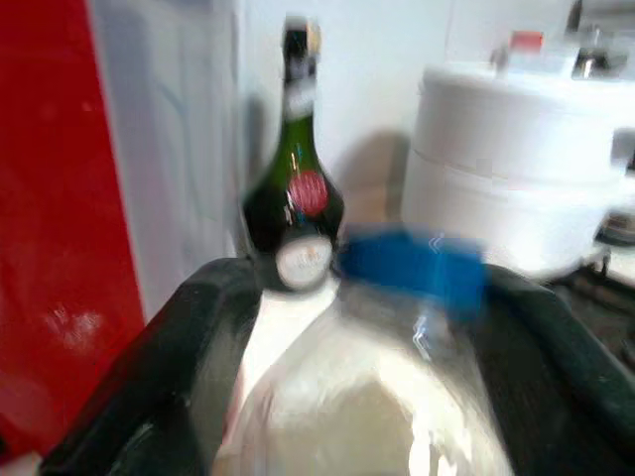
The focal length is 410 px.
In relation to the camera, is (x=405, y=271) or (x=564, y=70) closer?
(x=405, y=271)

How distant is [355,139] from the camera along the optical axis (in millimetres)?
496

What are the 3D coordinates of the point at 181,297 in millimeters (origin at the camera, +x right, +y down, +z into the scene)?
(-25, 11, 73)

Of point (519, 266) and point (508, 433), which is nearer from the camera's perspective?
point (508, 433)

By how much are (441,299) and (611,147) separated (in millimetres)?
304

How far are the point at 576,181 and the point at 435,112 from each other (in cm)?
12.5

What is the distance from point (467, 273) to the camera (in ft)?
0.270

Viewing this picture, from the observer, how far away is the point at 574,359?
0.198 feet

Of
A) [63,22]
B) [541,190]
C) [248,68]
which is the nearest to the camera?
[63,22]

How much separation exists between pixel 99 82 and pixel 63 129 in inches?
0.74

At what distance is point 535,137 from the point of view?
30.0cm

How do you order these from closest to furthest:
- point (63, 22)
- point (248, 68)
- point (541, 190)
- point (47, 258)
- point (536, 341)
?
point (536, 341) < point (63, 22) < point (47, 258) < point (541, 190) < point (248, 68)

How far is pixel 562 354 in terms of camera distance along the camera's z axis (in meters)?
0.062

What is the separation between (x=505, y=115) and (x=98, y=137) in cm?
27.9

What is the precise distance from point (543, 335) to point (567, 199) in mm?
301

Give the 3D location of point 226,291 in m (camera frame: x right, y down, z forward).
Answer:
(-0.018, 0.010, 0.076)

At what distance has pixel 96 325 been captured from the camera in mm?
164

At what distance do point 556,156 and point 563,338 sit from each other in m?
0.286

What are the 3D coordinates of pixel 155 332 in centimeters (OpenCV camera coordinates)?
(-2.7, 1.5, 6.5)

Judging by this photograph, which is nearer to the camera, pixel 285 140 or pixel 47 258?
pixel 47 258

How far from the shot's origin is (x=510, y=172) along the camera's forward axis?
1.037 ft

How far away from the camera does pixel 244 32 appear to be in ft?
1.211

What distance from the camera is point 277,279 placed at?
0.387 metres
